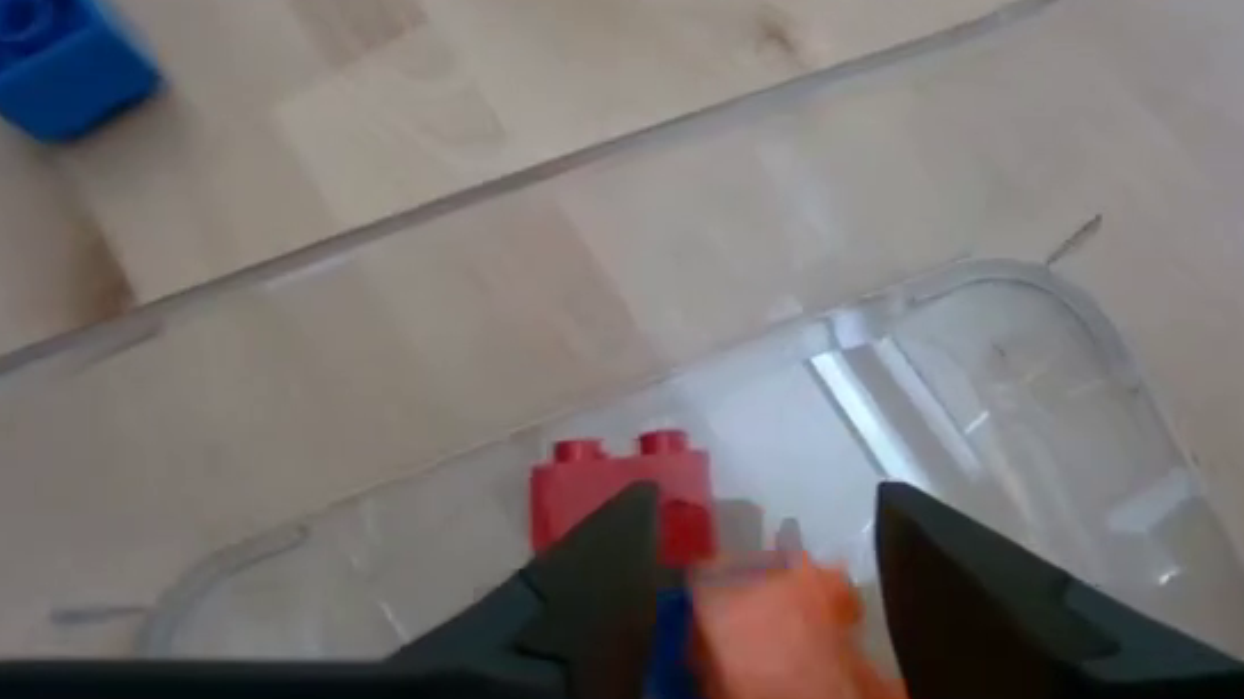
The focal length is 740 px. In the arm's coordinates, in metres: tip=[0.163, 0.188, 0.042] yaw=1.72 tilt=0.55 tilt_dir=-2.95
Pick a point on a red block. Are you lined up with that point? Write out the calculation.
Red block: at (575, 489)
Spot straight below the gripper: (752, 511)
Error right in the image ~ -0.033 m
Error up in the image ~ 0.003 m
Image right, in the arm's axes = (cos(yaw), sin(yaw)) = (cos(1.72), sin(1.72)) = (-0.149, 0.989)
Image up, in the arm's axes = (-sin(yaw), cos(yaw)) = (-0.989, -0.149)
Move = error right * image right + error up * image up = -0.033 * (-0.149, 0.989) + 0.003 * (-0.989, -0.149) = (0.002, -0.033) m
Goal = tip + move = (0.163, 0.188) + (0.002, -0.033) = (0.165, 0.155) m
Distance to move = sqrt(0.002**2 + (-0.033)**2) = 0.033 m
Lined up (within 0.02 m)? 0.033 >= 0.02, so no
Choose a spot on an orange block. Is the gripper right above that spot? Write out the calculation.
Orange block: at (790, 647)
Spot straight below the gripper: (752, 511)
Error right in the image ~ 0.004 m
Error up in the image ~ -0.021 m
Image right, in the arm's axes = (cos(yaw), sin(yaw)) = (cos(1.72), sin(1.72)) = (-0.149, 0.989)
Image up, in the arm's axes = (-sin(yaw), cos(yaw)) = (-0.989, -0.149)
Move = error right * image right + error up * image up = 0.004 * (-0.149, 0.989) + (-0.021) * (-0.989, -0.149) = (0.020, 0.007) m
Goal = tip + move = (0.163, 0.188) + (0.020, 0.007) = (0.183, 0.195) m
Distance to move = sqrt(0.020**2 + 0.007**2) = 0.021 m
Lined up (within 0.02 m)? 0.021 >= 0.02, so no
